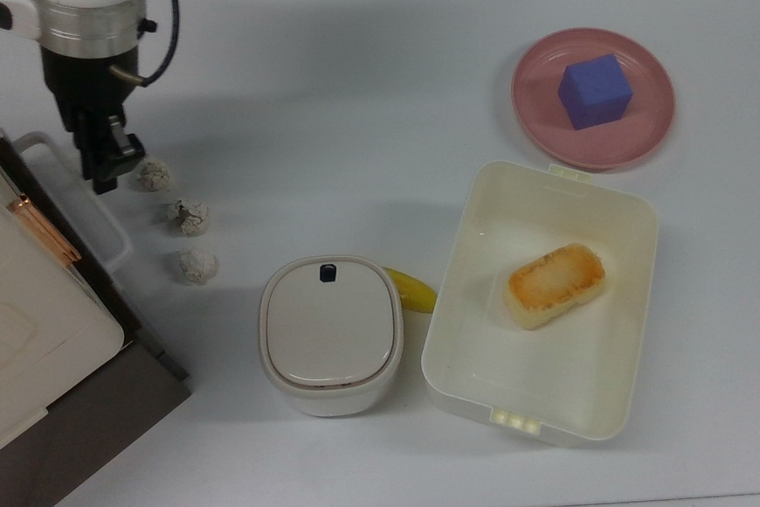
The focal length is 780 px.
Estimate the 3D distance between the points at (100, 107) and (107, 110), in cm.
0.7
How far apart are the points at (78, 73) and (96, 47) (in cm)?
3.5
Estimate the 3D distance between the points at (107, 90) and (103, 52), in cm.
4.6
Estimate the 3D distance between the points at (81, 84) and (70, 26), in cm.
6.1
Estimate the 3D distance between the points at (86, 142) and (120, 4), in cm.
16.1
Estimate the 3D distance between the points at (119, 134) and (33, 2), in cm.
13.2
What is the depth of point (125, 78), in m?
0.630
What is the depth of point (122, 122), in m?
0.656
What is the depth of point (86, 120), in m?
0.657
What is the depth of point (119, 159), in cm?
65.2
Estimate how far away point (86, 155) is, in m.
0.725
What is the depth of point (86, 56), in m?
0.585
